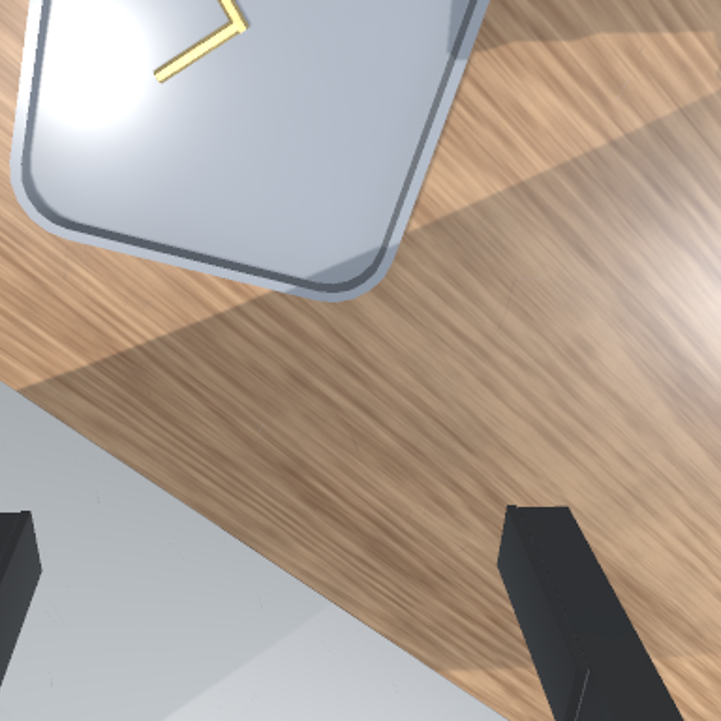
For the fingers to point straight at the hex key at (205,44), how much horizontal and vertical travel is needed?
left by 3 cm and up by 4 cm

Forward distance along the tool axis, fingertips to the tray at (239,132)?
~32 cm

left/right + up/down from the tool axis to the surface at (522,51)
right by 13 cm and up by 4 cm

